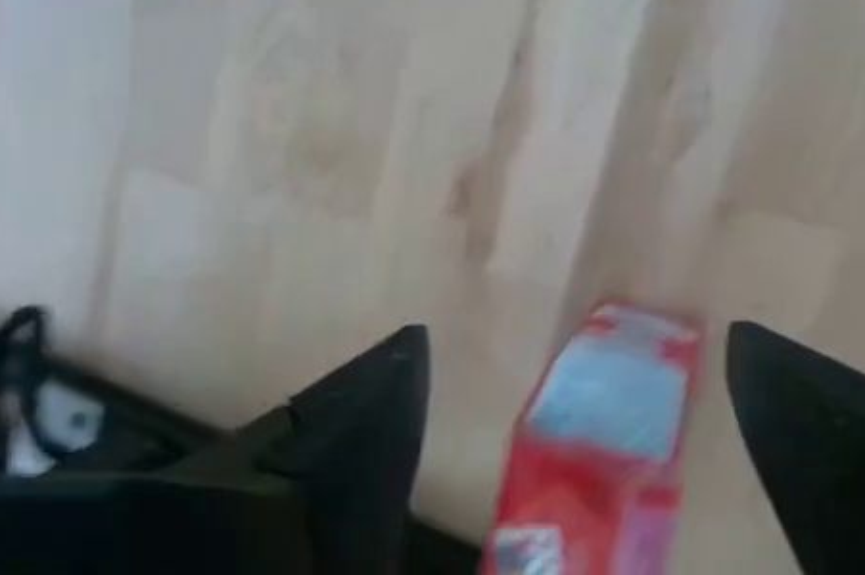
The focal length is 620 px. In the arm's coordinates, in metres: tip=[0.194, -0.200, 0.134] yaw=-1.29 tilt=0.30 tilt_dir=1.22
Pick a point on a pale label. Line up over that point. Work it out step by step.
Pale label: at (599, 432)
Spot straight below the gripper: (632, 224)
Offset right in the picture ≈ 0.000 m
Offset up in the picture ≈ -0.034 m
Picture right, in the arm's axes = (cos(yaw), sin(yaw)) = (cos(-1.29), sin(-1.29)) = (0.277, -0.961)
Picture up, in the arm's axes = (-sin(yaw), cos(yaw)) = (0.961, 0.277)
Move = offset right * picture right + offset up * picture up = 0.000 * (0.277, -0.961) + (-0.034) * (0.961, 0.277) = (-0.033, -0.009) m
Target = tip + move = (0.194, -0.200) + (-0.033, -0.009) = (0.161, -0.209) m
Length of the move = sqrt((-0.033)^2 + (-0.009)^2) = 0.034 m
Lined up before moving (within 0.02 m)? 0.034 >= 0.02, so no
